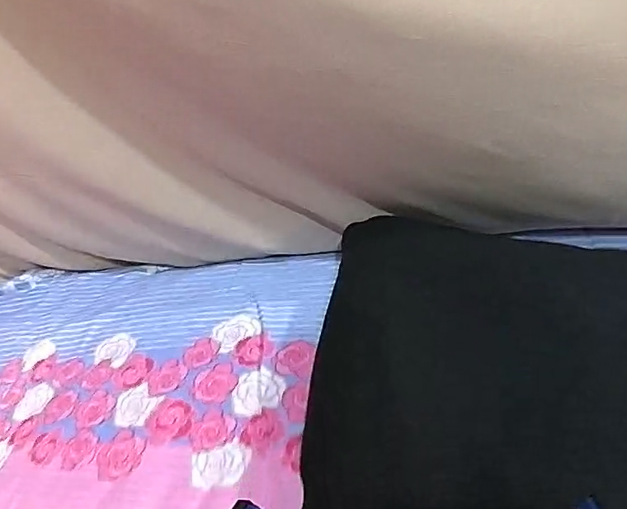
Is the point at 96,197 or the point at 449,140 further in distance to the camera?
the point at 96,197

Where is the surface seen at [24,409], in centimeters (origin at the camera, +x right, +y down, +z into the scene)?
(-23.0, 10.2, 33.8)

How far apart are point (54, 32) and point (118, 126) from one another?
0.287 feet

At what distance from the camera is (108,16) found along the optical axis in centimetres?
26.7

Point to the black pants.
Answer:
(586, 398)

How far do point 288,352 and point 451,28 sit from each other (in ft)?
0.707

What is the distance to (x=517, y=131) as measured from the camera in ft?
0.879

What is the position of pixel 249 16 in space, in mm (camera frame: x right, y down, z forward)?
(-38, -127, 248)

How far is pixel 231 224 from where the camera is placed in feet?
1.293

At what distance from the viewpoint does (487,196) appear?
31.8cm

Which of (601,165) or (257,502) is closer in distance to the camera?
(257,502)

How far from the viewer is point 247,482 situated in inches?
9.63

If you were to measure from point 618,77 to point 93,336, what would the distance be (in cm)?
41.0

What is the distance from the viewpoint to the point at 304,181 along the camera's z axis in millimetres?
342

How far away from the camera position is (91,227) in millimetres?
419

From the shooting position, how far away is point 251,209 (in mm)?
380

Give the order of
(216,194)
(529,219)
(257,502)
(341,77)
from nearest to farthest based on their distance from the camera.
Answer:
(257,502)
(341,77)
(529,219)
(216,194)

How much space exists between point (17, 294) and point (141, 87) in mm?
312
